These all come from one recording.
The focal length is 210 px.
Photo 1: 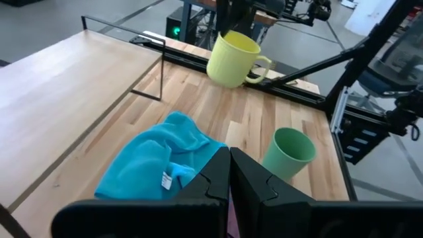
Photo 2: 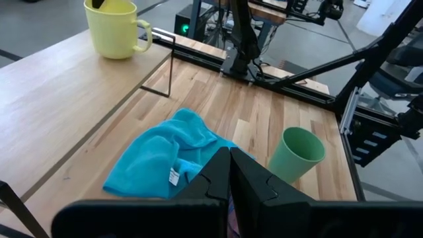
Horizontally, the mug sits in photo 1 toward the right.
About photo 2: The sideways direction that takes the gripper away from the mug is left.
